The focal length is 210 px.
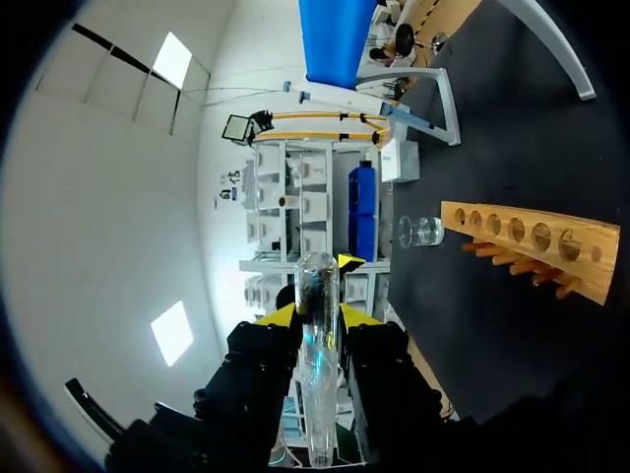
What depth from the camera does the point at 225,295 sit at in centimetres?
252.9

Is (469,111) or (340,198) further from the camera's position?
(340,198)

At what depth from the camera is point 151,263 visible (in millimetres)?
1503

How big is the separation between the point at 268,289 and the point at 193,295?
1132mm

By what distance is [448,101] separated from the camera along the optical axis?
0.273 metres

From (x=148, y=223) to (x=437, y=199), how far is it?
2.171 m

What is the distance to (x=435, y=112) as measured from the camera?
34.3 centimetres

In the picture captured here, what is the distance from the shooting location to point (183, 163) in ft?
6.506

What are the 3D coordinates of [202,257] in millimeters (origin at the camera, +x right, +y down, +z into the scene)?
(-1570, 358, 2460)

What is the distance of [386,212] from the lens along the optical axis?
6.754ft

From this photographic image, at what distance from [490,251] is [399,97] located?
2572 millimetres

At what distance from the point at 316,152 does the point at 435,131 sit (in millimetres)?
2001

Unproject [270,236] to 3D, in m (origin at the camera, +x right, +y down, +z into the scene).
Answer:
(-0.474, 0.057, 1.972)

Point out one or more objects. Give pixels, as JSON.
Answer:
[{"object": "test tube", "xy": [317, 385]}]

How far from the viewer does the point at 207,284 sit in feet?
8.247

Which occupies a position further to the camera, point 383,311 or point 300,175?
point 383,311

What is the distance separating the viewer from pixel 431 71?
0.864ft

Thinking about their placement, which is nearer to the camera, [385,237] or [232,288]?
[385,237]
